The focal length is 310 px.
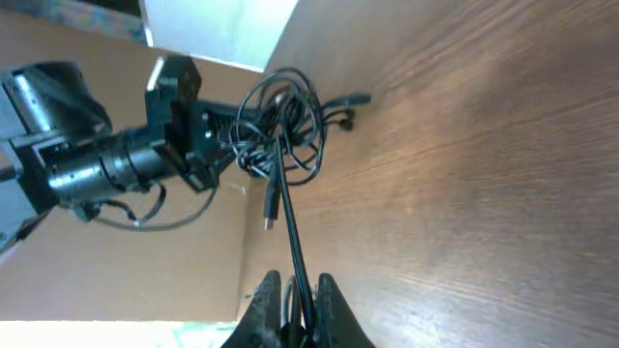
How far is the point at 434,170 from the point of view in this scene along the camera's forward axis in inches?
9.40

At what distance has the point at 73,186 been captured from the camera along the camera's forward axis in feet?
0.915

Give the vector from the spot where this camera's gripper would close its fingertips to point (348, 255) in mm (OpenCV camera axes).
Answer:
(46, 55, 248)

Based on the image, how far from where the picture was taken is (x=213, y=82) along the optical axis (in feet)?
3.342

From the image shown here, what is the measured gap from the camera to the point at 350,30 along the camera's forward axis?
42.2cm

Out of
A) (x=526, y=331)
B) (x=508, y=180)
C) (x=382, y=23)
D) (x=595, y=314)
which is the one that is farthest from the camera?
(x=382, y=23)

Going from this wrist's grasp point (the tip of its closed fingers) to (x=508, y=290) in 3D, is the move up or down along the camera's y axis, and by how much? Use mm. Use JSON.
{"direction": "down", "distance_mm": 30}

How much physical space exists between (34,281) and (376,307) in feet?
2.796

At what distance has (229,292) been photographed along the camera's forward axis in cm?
91.7

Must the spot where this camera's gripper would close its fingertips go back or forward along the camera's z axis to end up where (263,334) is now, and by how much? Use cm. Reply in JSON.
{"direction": "back", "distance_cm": 3.5}

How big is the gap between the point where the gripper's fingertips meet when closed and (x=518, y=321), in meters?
0.139

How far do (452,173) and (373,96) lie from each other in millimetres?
148

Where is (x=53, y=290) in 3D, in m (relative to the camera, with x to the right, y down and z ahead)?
(-0.608, 0.282, 0.746)

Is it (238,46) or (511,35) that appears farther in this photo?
(238,46)

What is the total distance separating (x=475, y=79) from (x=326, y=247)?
10.28 inches

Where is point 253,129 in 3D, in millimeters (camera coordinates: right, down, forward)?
(-49, -41, 291)

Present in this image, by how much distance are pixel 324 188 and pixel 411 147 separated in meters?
0.183

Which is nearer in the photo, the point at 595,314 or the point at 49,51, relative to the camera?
the point at 595,314

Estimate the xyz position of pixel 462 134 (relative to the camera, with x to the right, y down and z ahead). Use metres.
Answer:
(0.108, -0.027, 0.217)

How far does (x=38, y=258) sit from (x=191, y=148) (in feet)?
2.451

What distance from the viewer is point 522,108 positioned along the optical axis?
0.178 meters

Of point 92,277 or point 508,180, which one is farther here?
point 92,277

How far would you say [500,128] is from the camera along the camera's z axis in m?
0.190

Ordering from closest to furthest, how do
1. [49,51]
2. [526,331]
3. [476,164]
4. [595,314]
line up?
[595,314]
[526,331]
[476,164]
[49,51]

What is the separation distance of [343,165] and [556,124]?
0.794 ft

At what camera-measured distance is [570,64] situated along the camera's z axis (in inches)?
6.21

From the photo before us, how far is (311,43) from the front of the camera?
0.584 m
